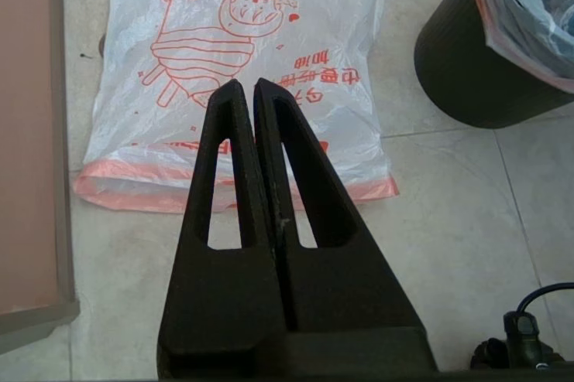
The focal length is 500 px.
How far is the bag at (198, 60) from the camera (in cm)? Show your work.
Actual span ≈ 35.6 cm
Edges: (104, 55), (367, 70)
Span in pixels = √((367 - 104)² + (70 - 55)²) = 263 px
Distance = focal length · actual span / span in pixels = 500 · 35.6 / 263 = 67.7 cm
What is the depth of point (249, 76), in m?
0.677
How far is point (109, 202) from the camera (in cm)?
61.8
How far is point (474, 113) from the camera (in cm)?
68.2
